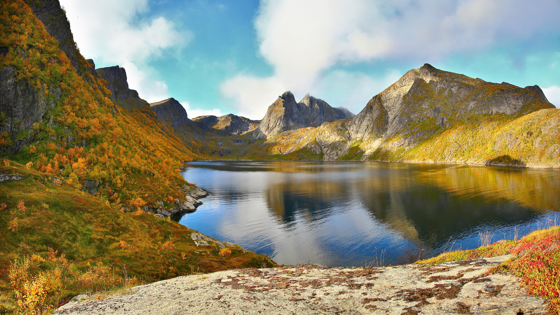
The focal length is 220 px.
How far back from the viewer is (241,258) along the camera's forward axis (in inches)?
1037

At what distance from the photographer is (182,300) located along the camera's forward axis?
30.6 ft

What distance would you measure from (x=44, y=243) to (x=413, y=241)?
42.1 metres

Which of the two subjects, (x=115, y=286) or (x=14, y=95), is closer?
(x=115, y=286)

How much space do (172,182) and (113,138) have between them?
18908mm

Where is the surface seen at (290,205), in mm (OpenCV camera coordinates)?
(2696, 12853, 58938)

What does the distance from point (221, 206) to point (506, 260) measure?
57.1m

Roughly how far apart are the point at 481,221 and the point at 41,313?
185 ft

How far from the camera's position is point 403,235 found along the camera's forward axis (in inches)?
1442

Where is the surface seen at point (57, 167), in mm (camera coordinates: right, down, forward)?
(-33389, 1511, 33031)

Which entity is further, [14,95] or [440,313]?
[14,95]

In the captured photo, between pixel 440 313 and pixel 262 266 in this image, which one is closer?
pixel 440 313

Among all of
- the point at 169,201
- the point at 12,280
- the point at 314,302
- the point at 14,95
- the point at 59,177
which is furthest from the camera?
the point at 169,201

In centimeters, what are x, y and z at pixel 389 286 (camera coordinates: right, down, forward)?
(444, 525, 895)

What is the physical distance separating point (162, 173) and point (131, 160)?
45.8 feet

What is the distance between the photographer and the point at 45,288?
9.85m

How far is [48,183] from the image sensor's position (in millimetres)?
21609

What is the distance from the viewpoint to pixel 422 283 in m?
8.74

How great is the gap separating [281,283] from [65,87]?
59623 mm

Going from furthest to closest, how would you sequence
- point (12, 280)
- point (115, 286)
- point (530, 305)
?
point (115, 286), point (12, 280), point (530, 305)

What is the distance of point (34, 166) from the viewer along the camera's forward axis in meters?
31.6

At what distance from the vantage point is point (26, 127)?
1339 inches

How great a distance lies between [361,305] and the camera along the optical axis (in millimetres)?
7703
